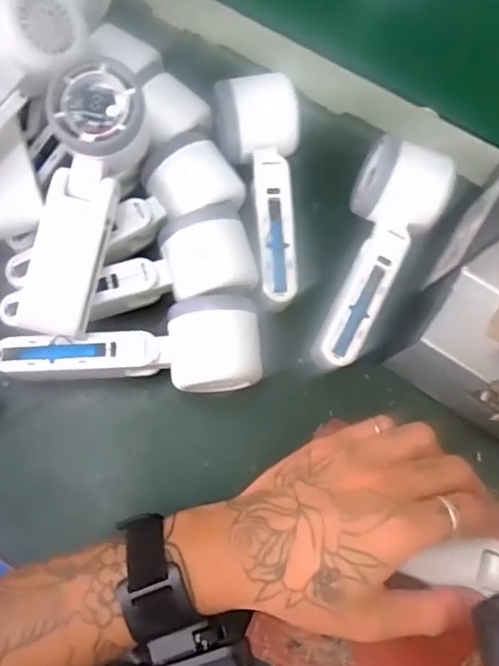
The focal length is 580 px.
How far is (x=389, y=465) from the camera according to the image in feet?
1.04

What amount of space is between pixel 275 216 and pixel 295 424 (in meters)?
0.14

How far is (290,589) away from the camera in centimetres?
29.7

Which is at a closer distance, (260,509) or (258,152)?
(260,509)

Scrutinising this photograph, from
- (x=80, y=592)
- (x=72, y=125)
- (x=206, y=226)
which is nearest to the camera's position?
(x=80, y=592)

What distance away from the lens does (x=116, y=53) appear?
15.47 inches

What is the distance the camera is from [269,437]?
40.9cm

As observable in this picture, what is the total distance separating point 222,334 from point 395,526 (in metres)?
0.15

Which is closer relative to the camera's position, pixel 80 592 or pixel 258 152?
pixel 80 592

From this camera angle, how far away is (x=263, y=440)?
408mm

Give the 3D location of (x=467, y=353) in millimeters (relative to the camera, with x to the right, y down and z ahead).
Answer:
(124, 11, 347)

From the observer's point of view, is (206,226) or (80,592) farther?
(206,226)

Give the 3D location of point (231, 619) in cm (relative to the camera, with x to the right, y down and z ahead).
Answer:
(-1.1, 16.4, 33.6)

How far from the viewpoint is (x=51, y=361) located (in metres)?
0.35

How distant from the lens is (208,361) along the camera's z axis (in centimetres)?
37.4

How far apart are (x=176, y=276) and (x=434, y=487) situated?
0.20m

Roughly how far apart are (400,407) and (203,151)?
22.0cm

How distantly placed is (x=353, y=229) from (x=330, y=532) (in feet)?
0.79

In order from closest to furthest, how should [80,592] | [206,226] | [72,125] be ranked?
[80,592] → [72,125] → [206,226]

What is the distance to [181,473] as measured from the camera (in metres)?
0.40

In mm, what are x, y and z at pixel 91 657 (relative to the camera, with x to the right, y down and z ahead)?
(-81, 165, 293)

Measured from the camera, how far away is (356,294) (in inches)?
15.36

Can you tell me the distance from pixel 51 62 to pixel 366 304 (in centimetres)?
25.0
